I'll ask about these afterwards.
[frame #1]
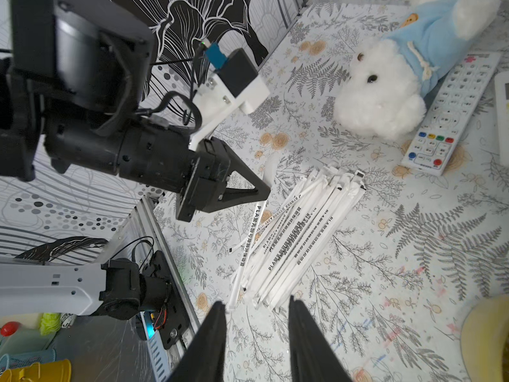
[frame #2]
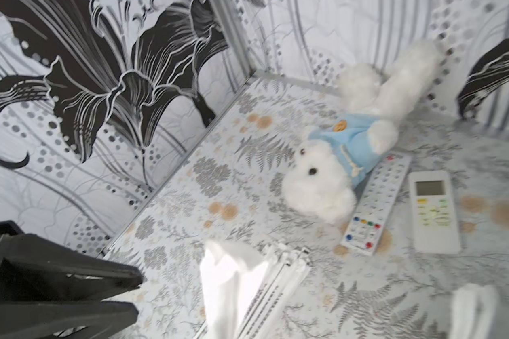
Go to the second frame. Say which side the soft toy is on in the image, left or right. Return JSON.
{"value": "right"}
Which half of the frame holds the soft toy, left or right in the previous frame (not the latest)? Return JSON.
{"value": "right"}
